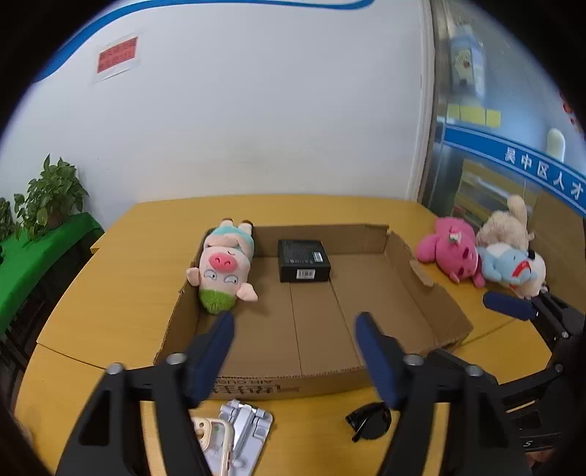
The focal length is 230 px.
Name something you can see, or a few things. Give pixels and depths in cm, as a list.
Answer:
- open cardboard box (421,304): 39.6 cm
- black carton (302,260): 44.7 cm
- silver stand (245,432): 20.0 cm
- pig plush (223,264): 33.9 cm
- pink plush (451,251): 46.5 cm
- phone case (212,436): 18.5 cm

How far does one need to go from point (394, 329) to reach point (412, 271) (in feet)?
0.471

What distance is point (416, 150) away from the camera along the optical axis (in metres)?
0.879

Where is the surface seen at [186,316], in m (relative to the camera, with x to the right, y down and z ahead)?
(-0.161, 0.095, 0.302)

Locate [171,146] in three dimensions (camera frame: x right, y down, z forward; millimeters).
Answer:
(-495, -434, 739)

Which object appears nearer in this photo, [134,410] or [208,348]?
[134,410]

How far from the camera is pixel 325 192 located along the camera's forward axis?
95.5cm

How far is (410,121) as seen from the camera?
2.619 feet

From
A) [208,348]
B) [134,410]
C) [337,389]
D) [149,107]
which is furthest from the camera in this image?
[149,107]

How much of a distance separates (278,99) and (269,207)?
430 millimetres

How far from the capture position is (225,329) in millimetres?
97

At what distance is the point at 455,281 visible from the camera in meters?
0.471

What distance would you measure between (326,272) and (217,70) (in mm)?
825

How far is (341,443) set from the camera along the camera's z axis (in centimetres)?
20.3

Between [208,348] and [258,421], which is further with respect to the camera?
[258,421]

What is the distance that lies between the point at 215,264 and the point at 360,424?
1.019ft

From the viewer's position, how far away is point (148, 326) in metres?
0.332

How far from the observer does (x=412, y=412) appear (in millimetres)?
47
